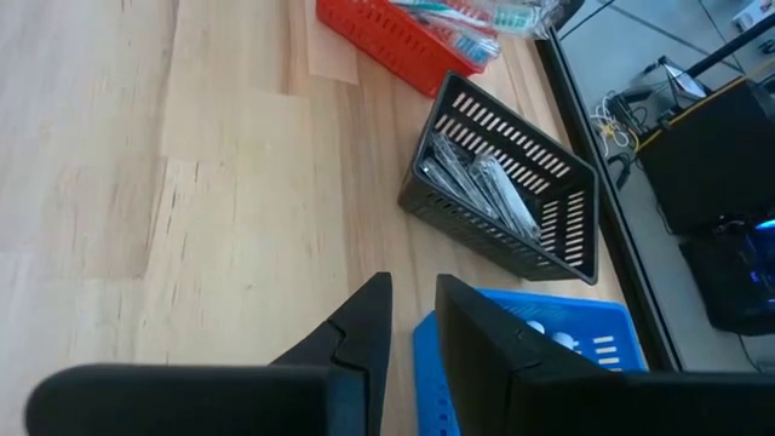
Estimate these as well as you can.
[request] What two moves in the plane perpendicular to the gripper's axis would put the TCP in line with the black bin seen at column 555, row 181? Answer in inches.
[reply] To line the gripper up with the black bin seen at column 555, row 181 in its own frame, it should move 5.4 inches right and 1.2 inches down.
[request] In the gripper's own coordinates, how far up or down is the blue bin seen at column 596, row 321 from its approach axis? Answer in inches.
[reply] The up/down move of the end effector in its own frame that lines it up with the blue bin seen at column 596, row 321 is 4.1 inches down.
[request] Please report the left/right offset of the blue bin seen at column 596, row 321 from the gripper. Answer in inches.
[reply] Relative to the jaws, the side-to-side position of the blue bin seen at column 596, row 321 is 5.4 inches right.
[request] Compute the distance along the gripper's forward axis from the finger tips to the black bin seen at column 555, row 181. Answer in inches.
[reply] Ignoring sideways offset, the black bin seen at column 555, row 181 is ahead of the fingertips along the gripper's axis by 9.2 inches.
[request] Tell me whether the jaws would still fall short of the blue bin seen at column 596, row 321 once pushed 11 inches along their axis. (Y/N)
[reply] N
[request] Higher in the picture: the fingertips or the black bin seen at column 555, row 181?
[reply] In the picture, the black bin seen at column 555, row 181 appears higher than the fingertips.
